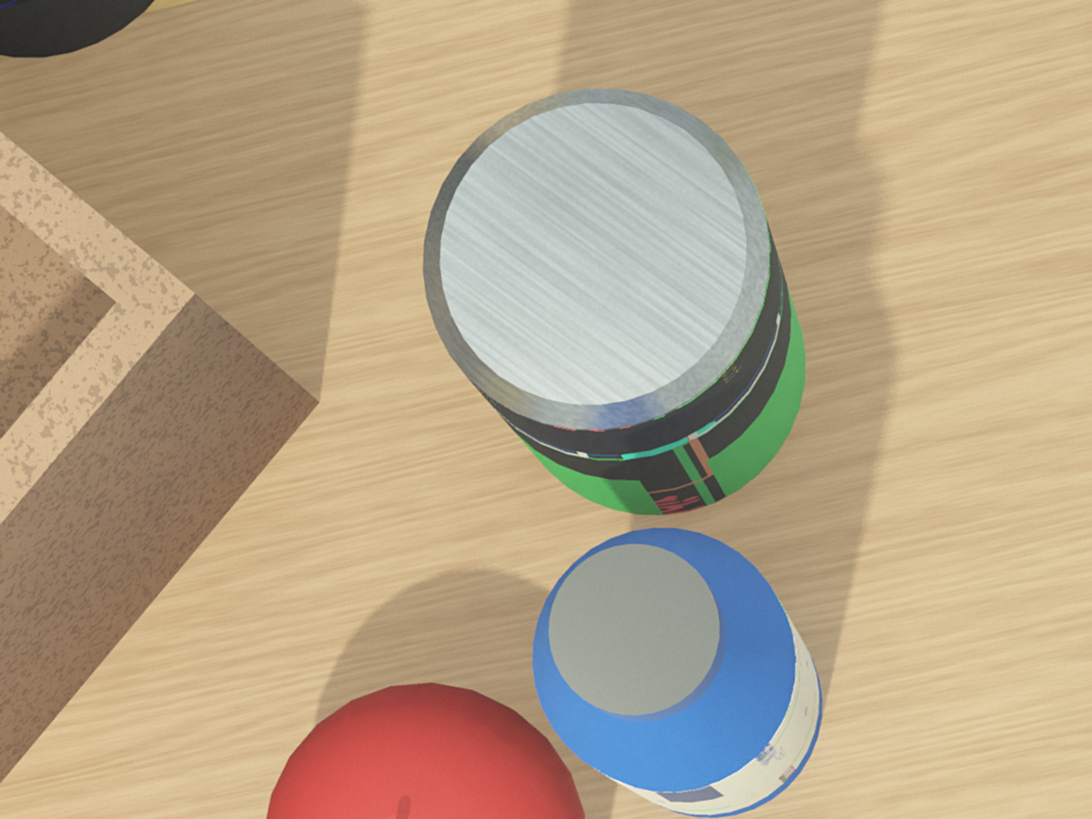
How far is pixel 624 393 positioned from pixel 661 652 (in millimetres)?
61

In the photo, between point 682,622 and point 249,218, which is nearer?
point 682,622

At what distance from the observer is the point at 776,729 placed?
0.648 metres

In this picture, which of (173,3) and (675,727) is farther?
(173,3)

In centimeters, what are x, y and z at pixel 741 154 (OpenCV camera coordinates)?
(4.4, -5.7, 76.4)

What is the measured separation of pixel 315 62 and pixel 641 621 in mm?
231

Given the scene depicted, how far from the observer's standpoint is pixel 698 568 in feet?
2.036

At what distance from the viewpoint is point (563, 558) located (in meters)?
0.754

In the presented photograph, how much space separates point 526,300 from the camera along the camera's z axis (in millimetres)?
639

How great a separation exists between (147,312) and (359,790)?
0.110m

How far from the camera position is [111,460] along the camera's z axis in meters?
0.676

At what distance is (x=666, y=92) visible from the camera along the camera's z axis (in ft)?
2.524

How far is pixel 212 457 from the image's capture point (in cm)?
72.9

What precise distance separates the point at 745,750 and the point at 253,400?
151 mm

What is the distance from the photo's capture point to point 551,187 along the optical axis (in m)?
0.643

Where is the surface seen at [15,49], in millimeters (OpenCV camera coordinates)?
(-122, -83, 784)

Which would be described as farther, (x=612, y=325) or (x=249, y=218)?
(x=249, y=218)
